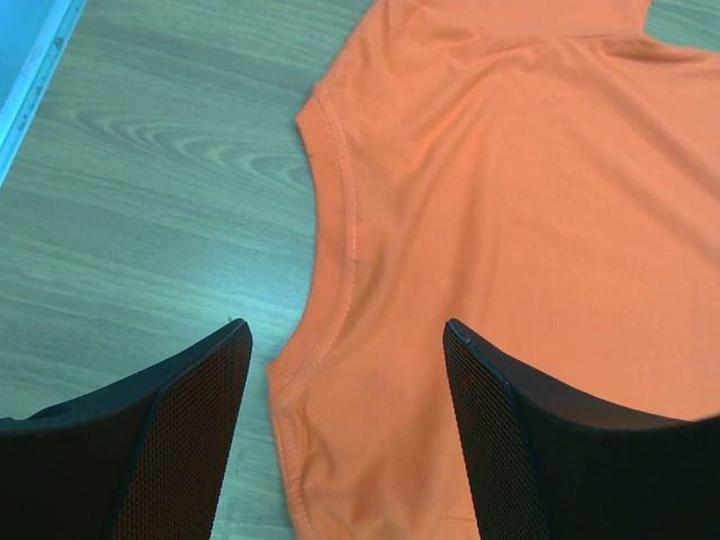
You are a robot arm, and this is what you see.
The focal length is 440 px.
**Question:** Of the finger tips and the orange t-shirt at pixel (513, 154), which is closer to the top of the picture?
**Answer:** the orange t-shirt at pixel (513, 154)

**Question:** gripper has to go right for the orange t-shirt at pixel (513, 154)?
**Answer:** yes

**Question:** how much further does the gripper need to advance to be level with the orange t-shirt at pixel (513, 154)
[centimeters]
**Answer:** 19.5

